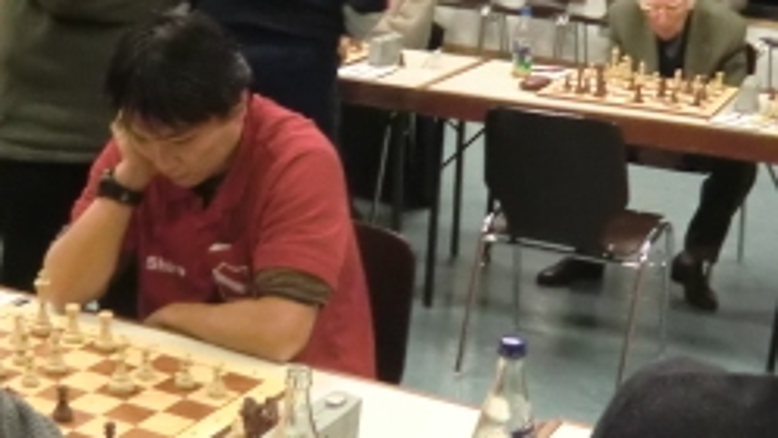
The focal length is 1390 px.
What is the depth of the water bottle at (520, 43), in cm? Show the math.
Opposite edges: (520, 11), (522, 78)
Real size: about 23.1 cm
Size in pixels = sqrt((522 - 520)^2 + (78 - 11)^2) = 67 px
Distance = focal length * real size / size in pixels = 1390 * 23.1 / 67 = 479.2 cm
